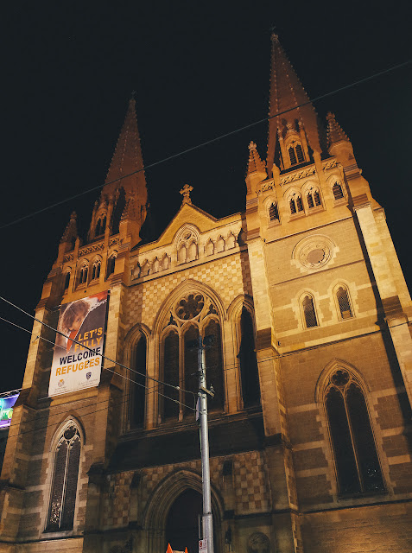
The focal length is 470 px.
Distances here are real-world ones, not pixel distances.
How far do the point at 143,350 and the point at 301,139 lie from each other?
15.3m

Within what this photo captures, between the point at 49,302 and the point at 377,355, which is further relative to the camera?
the point at 49,302

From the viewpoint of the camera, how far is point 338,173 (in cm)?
2316

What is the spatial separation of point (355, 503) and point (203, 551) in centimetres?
670

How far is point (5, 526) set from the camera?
1939 centimetres

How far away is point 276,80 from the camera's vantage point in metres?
34.0

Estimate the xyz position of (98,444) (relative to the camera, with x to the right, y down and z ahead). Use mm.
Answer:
(-4503, 7007, 19594)

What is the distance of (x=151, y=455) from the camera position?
1897 centimetres

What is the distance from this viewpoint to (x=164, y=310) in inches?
919

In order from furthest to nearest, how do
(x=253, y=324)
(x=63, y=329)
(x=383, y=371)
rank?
(x=63, y=329) → (x=253, y=324) → (x=383, y=371)

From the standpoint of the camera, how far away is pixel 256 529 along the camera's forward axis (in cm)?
1574

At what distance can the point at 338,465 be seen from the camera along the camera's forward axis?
16.6 m

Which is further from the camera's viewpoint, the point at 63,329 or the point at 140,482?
the point at 63,329

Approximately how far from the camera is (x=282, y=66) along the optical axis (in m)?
34.7

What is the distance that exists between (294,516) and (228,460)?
2.92 metres

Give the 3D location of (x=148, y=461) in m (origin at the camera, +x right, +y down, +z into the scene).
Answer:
(-2.26, 7.36, 18.66)

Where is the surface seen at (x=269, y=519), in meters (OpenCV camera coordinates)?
(2.14, 8.14, 15.73)

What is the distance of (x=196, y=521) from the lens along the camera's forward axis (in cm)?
1767

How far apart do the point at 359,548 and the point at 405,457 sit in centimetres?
318

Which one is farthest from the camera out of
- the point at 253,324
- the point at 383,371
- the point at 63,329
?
the point at 63,329

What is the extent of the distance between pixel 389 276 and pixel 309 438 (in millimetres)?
6882

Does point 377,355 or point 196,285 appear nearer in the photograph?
point 377,355

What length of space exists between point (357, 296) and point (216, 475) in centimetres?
882
